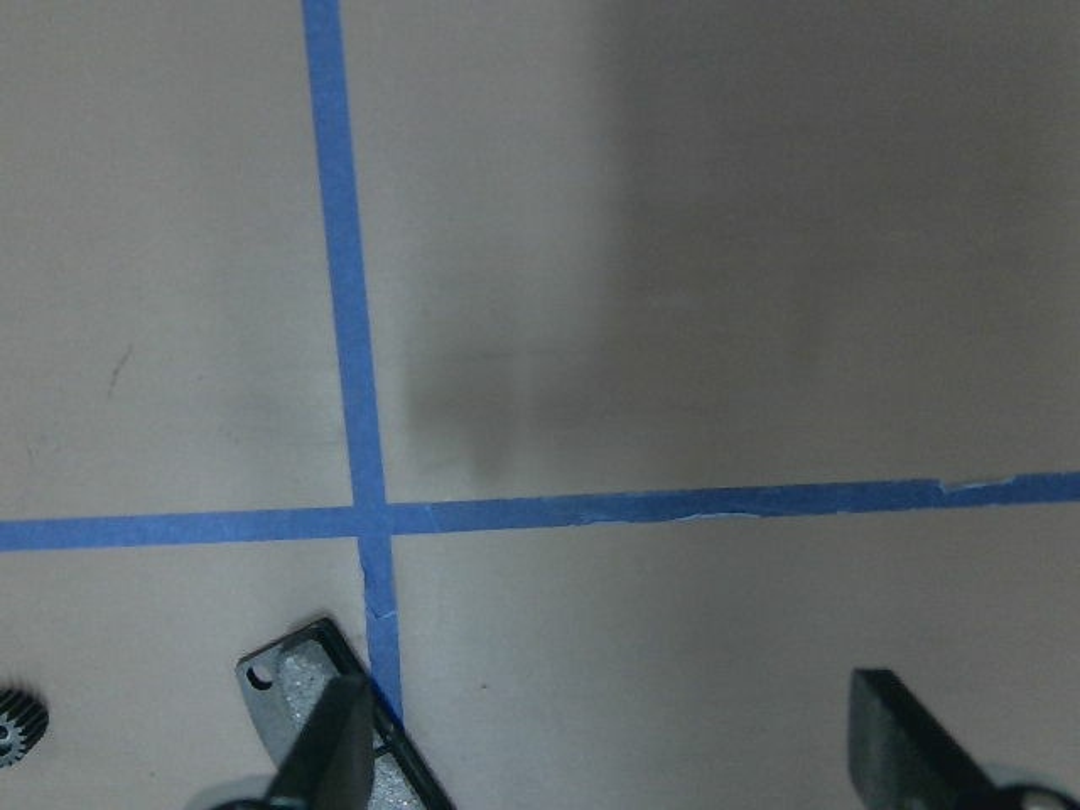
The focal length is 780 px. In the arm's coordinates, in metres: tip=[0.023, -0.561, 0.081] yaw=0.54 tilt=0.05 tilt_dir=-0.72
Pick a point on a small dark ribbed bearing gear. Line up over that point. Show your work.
Small dark ribbed bearing gear: at (24, 718)
Going straight down, the gripper lands at: (581, 548)
Gap right in the picture ≈ -0.177 m
Gap up in the picture ≈ -0.049 m
Picture right, in the arm's axes = (cos(yaw), sin(yaw)) = (cos(0.54), sin(0.54)) = (0.858, 0.514)
Picture up, in the arm's axes = (-sin(yaw), cos(yaw)) = (-0.514, 0.858)
Move = gap right * picture right + gap up * picture up = -0.177 * (0.858, 0.514) + (-0.049) * (-0.514, 0.858) = (-0.127, -0.133) m
Target = tip + move = (0.023, -0.561) + (-0.127, -0.133) = (-0.104, -0.694) m
Distance to move = sqrt((-0.127)^2 + (-0.133)^2) = 0.184 m
Lined up before moving (within 0.02 m)? 0.184 >= 0.02, so no
